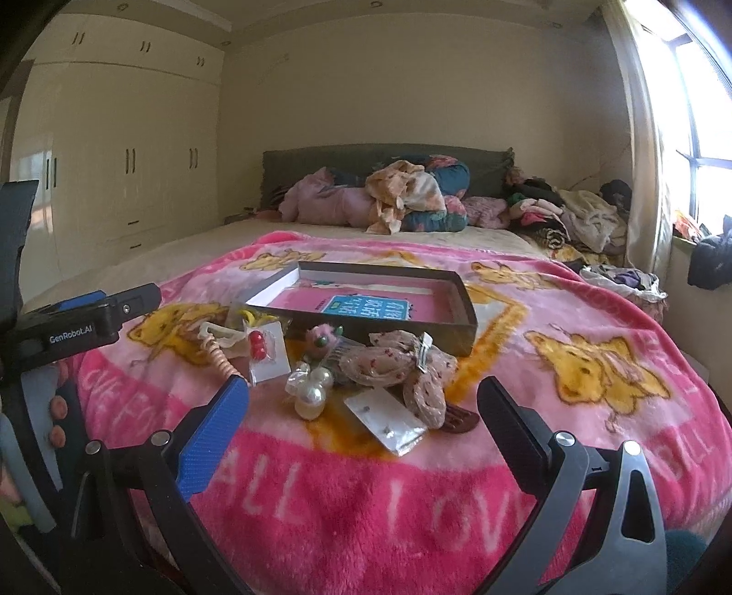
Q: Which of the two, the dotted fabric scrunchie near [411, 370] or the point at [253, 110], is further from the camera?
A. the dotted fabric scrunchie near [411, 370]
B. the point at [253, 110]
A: B
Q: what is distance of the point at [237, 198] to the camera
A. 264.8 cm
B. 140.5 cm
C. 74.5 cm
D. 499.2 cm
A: A
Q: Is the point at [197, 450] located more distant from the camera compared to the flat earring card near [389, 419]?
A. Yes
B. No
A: B
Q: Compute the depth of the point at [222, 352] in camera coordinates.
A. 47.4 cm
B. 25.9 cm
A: B
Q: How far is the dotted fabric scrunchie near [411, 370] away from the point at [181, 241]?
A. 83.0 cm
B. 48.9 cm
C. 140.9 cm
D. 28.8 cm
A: C
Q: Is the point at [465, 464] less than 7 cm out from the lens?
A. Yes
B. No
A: B
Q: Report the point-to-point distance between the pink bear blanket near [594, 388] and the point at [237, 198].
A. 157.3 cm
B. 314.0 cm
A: B
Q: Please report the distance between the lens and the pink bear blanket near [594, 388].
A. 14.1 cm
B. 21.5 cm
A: B
